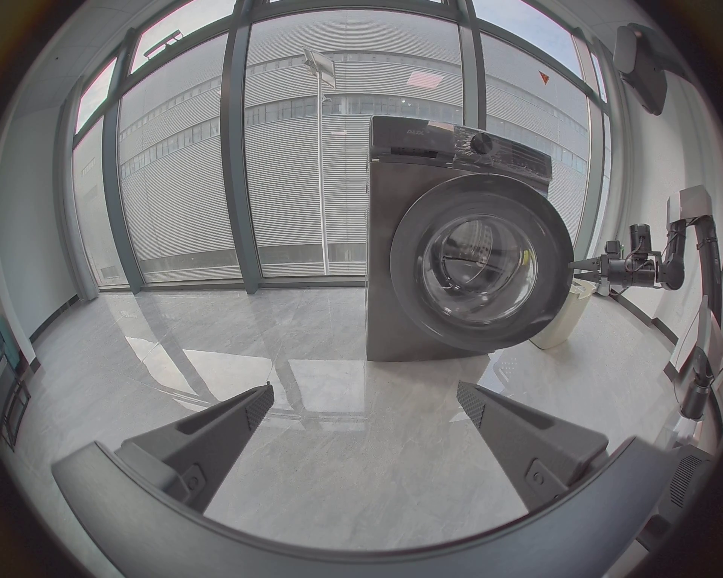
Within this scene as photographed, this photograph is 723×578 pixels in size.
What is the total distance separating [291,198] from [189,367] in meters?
1.099

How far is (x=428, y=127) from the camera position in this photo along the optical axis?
0.381 m

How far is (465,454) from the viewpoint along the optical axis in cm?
42.9

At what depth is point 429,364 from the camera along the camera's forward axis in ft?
2.486

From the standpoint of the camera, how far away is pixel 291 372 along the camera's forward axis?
717mm

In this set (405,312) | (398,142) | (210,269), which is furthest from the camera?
(210,269)

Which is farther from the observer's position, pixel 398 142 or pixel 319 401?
pixel 319 401

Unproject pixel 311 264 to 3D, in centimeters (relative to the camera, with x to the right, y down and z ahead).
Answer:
(-35.7, -17.3, 136.1)

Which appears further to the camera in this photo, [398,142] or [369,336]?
[369,336]

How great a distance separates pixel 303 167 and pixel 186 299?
1302mm

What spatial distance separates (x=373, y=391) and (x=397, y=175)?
692 millimetres

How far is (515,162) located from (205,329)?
5.027 feet

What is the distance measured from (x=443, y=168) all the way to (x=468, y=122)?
95.7 centimetres

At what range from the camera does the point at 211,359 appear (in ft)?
2.418

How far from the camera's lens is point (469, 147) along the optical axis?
39.4 centimetres

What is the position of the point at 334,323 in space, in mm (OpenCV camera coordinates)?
(-142, 184, 1008)

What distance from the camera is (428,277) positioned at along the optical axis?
53.0 cm

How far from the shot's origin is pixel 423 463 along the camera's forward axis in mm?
424

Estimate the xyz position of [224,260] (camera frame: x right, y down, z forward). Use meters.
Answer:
(-1.045, -0.214, 1.295)

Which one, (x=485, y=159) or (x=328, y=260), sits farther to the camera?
(x=328, y=260)

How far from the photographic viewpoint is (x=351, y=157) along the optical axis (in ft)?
3.413

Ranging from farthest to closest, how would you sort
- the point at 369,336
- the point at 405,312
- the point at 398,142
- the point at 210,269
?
the point at 210,269 → the point at 369,336 → the point at 405,312 → the point at 398,142

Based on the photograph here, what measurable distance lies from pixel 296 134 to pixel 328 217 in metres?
0.566
